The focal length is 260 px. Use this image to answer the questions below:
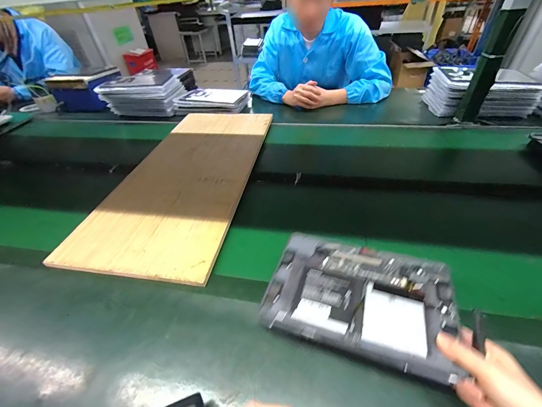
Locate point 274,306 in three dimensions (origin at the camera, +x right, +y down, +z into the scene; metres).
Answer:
(0.006, 0.149, 0.370)

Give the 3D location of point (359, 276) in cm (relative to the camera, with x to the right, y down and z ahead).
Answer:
(13.8, 11.3, 39.8)

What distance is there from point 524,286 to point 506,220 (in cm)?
27.1

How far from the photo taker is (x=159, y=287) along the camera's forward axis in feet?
1.533

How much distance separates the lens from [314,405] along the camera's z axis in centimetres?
34.2

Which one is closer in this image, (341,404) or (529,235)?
(341,404)

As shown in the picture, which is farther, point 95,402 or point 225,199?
point 225,199

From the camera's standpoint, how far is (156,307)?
450 mm

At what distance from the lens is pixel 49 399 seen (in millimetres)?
362

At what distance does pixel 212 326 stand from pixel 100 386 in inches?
6.78

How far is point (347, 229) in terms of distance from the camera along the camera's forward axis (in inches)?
25.72

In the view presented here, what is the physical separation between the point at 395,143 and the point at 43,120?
151.6 cm

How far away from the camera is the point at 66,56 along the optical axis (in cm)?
149.3

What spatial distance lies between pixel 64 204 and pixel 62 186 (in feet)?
0.276

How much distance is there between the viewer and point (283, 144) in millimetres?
881

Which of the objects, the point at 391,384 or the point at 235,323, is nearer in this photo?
the point at 391,384

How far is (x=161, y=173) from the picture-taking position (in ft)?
2.393

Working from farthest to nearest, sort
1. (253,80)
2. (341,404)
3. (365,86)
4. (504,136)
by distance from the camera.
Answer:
(253,80) → (365,86) → (504,136) → (341,404)

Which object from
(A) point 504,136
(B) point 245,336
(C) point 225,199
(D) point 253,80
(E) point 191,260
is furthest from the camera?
(D) point 253,80

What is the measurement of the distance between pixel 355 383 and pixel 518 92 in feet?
3.210

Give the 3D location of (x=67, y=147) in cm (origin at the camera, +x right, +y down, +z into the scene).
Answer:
(-84.2, -23.2, 105.8)

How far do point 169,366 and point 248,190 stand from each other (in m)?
0.412

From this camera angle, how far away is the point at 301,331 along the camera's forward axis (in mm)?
347
